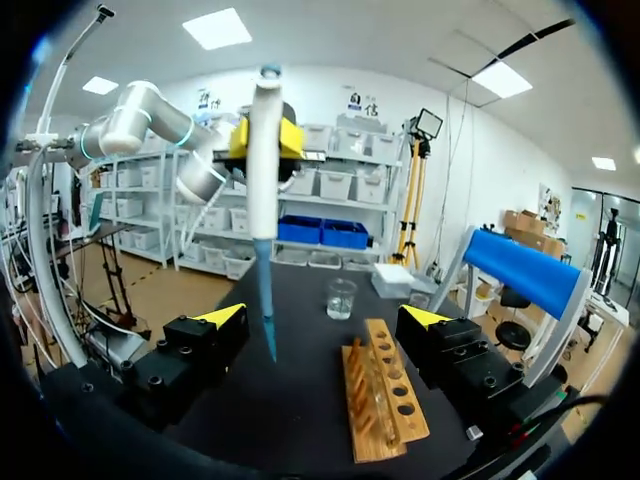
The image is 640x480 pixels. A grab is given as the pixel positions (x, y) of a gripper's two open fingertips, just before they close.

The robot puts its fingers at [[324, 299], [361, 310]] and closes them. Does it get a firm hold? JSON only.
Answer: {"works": false, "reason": "slips"}

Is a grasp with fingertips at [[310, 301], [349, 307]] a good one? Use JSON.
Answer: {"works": false, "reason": "slips"}

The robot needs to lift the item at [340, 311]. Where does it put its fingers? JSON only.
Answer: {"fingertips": [[322, 293], [358, 298]]}

